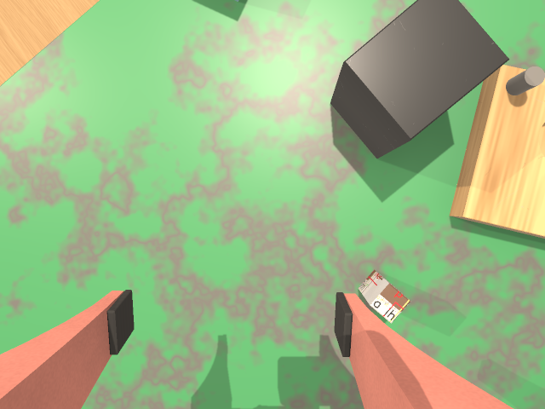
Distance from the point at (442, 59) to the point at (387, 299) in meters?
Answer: 0.145
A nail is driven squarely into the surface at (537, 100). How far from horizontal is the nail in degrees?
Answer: 90
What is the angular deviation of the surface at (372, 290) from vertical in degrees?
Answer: 0
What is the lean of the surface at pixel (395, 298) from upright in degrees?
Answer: 90
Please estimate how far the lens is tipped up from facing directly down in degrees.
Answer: 4
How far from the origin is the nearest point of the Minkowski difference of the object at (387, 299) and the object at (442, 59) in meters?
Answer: 0.085
